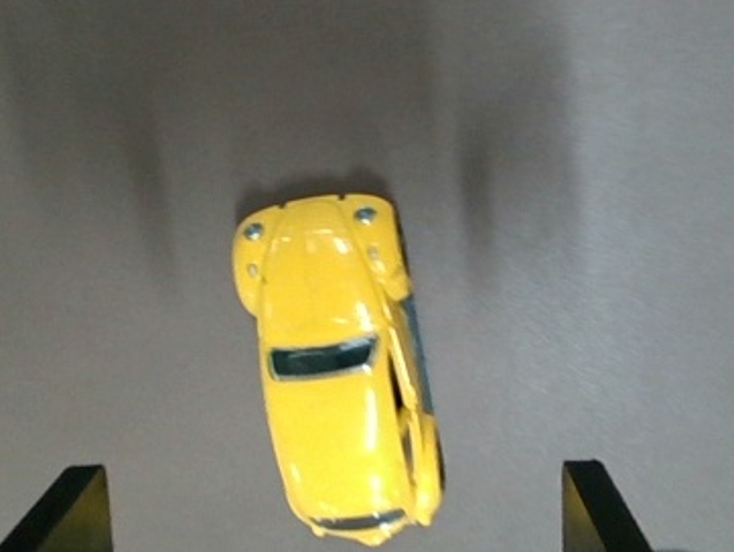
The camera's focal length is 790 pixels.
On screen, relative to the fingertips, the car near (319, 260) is higher.
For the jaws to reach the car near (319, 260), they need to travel 0.3 inches left, 1.5 inches up and 1.5 inches forward.
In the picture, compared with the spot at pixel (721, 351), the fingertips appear lower.
